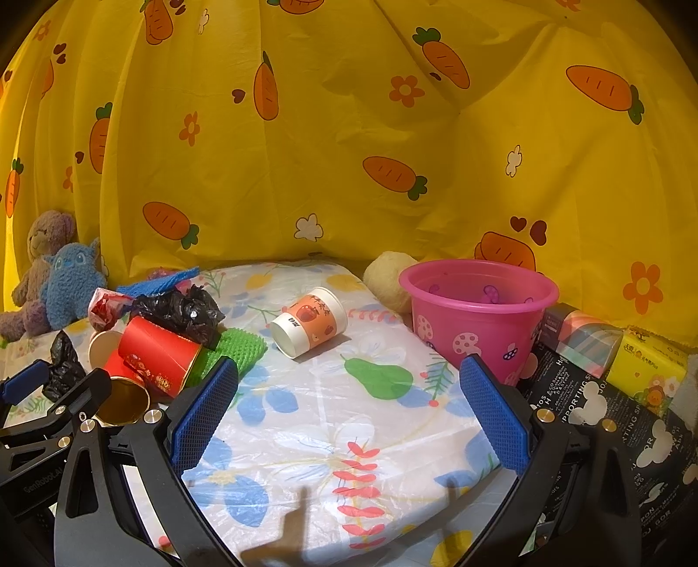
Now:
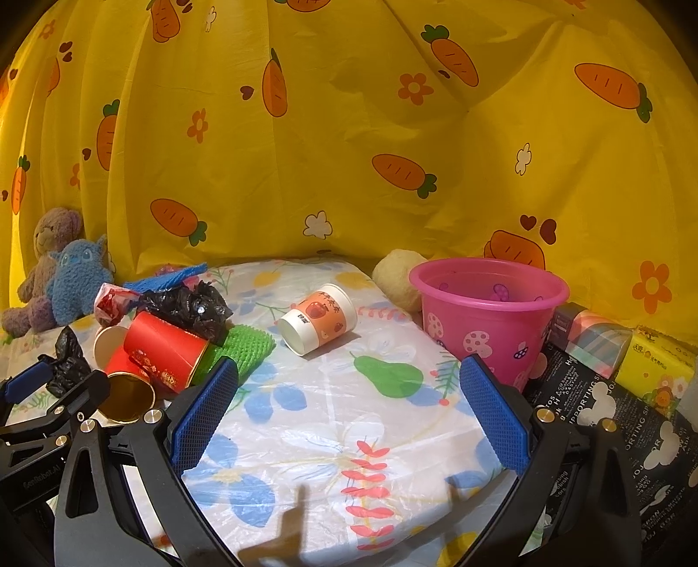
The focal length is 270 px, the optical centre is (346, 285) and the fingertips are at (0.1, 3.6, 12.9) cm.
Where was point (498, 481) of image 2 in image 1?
[488, 480]
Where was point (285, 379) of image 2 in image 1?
[277, 382]
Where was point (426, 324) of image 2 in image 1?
[416, 326]
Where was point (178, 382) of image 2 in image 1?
[172, 385]
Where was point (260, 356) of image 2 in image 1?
[252, 359]
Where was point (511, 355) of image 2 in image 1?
[501, 356]
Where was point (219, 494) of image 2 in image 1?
[214, 495]
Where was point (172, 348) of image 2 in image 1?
[166, 352]
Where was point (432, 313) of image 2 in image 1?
[421, 315]
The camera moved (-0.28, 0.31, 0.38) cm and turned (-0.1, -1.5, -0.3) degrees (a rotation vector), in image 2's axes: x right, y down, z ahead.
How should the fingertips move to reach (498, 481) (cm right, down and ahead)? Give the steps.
Match in image 1: (488, 480)
Lens distortion: too large to triangulate
Depth by eye ≈ 15.3 cm
Right of the camera ≈ 12.6 cm
Down from the camera ≈ 16.3 cm
From the fingertips = (right, down, depth) - fingertips = (12.6, 16.3, 15.3) - (0.1, 3.6, 12.9) = (12.5, 12.7, 2.4) cm
Would closing now pinch that exact spot? no
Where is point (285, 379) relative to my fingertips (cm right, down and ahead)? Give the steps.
Match in image 1: (277, 382)
Lens distortion: small
Corrected for the turn = (277, 382) rotated by (0.1, 1.5, 0.3) degrees = (284, 381)
Parallax in y = 381 - 379 = 2 px, too small to triangulate
Depth by eye ≈ 27.9 cm
Right of the camera ≈ -6.8 cm
Down from the camera ≈ 10.3 cm
From the fingertips = (right, down, depth) - fingertips = (-6.8, 10.3, 27.9) - (0.1, 3.6, 12.9) = (-6.9, 6.7, 15.0) cm
Would closing now pinch that exact spot? no
